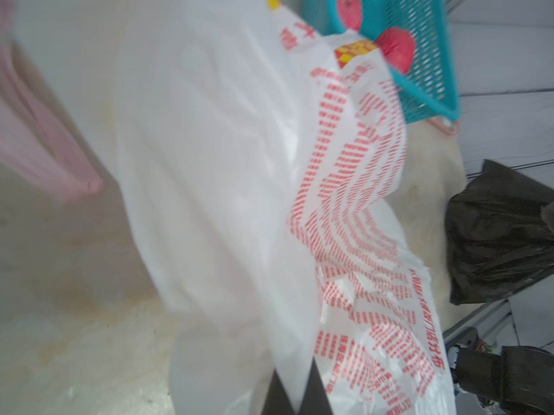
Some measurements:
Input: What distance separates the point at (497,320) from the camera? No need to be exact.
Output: about 49 cm
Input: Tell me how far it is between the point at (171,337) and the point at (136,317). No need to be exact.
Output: about 3 cm
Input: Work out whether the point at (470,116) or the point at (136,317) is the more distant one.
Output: the point at (470,116)
